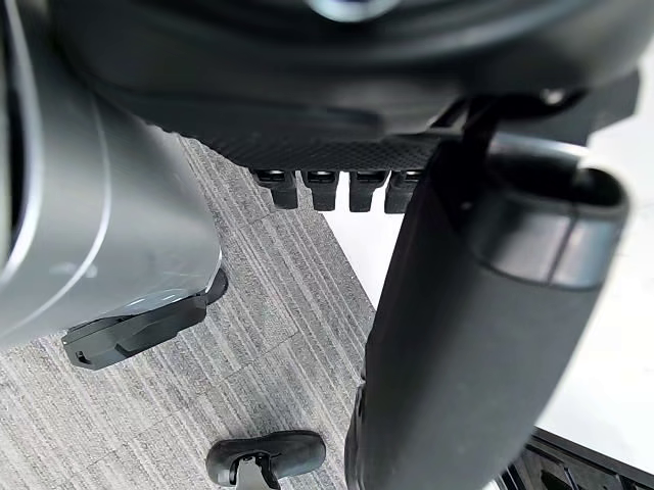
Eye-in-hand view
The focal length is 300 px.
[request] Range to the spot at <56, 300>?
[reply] 6.4cm
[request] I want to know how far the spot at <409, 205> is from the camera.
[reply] 5.0cm
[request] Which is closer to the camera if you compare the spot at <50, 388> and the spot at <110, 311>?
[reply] The spot at <110, 311>
